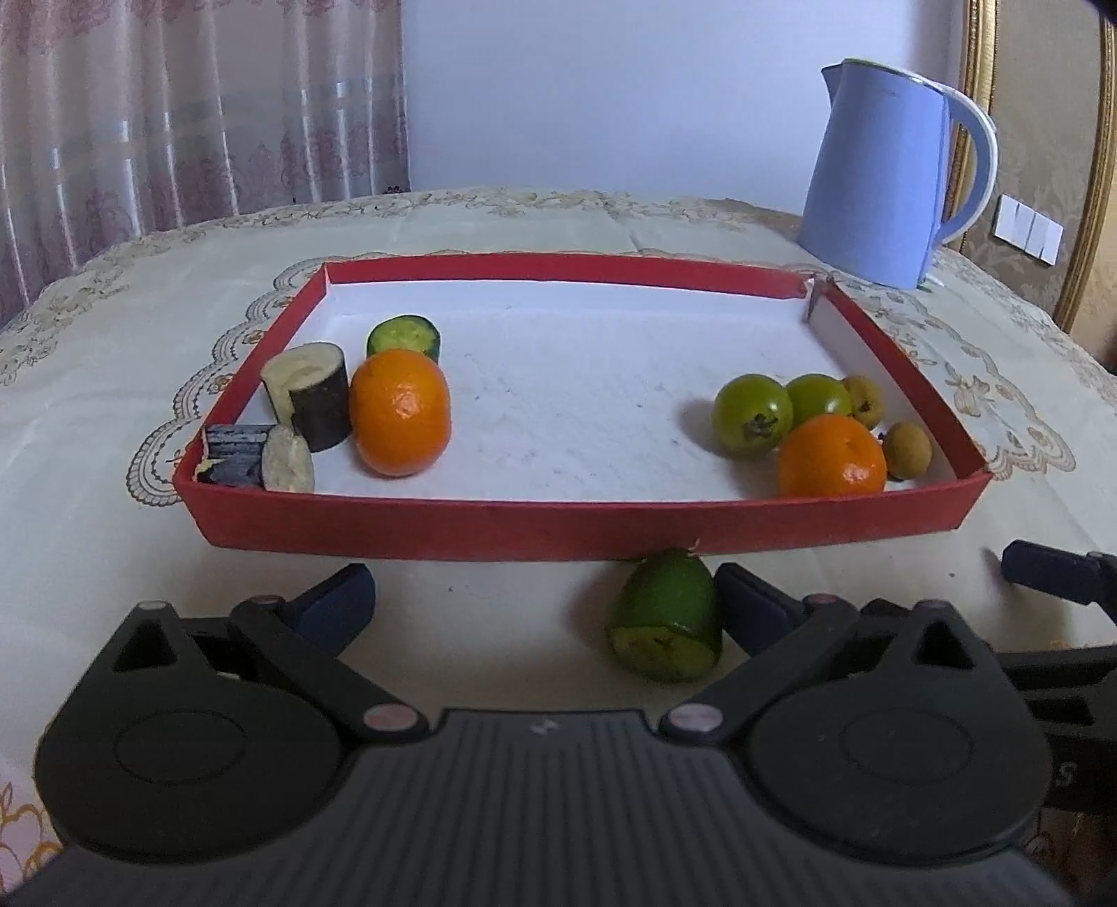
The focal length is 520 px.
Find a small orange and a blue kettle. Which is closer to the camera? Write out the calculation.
Small orange: pixel (397, 391), depth ≈ 17.0 cm
Blue kettle: pixel (878, 184), depth ≈ 38.2 cm
Depths: 17.0 < 38.2
Answer: small orange
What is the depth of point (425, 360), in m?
0.18
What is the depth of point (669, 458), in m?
0.21
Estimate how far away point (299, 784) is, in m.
0.04
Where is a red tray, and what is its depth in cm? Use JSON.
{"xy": [417, 527], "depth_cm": 14.9}
